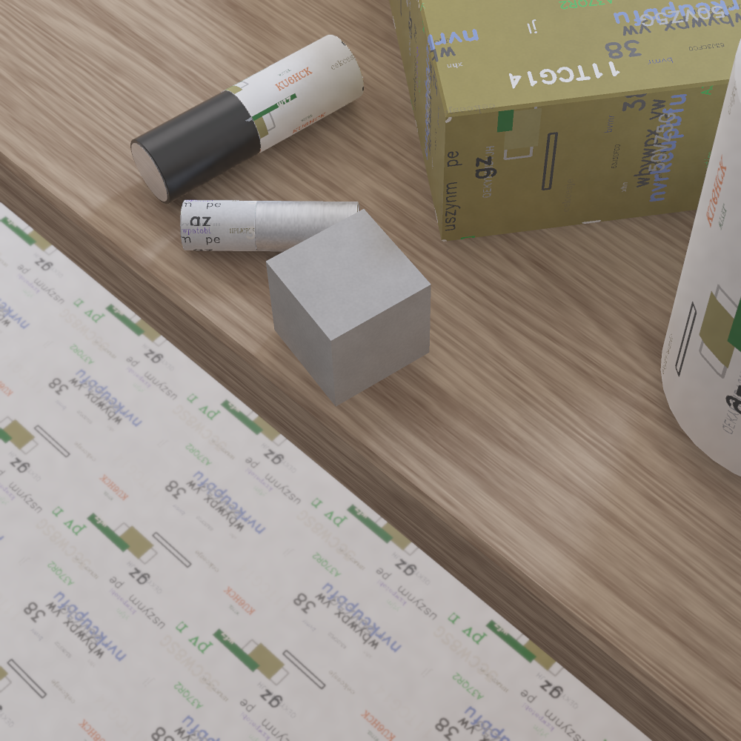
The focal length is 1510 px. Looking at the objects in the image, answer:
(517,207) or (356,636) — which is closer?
(517,207)

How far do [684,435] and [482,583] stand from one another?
6.6 centimetres

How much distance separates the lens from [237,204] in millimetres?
425

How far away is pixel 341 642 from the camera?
120.3 cm

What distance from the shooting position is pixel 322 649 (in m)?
1.20

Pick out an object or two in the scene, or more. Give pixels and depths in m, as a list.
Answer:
- battery (256, 223): 0.422 m

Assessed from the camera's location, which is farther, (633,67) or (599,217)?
(599,217)

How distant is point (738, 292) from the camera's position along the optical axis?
33.5 centimetres

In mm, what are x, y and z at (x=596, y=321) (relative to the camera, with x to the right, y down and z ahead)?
(63, -14, 418)

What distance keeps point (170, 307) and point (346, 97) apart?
0.08m

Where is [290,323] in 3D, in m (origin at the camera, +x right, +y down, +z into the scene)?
(-0.021, -0.013, 0.402)

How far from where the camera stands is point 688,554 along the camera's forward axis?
0.38 meters

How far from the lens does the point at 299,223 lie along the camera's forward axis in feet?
1.39

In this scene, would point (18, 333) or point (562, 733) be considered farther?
point (18, 333)

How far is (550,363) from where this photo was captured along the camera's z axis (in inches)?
16.14

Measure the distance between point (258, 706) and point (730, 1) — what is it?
86.4cm

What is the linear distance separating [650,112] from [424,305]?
7.9cm

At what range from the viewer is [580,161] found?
0.41 meters
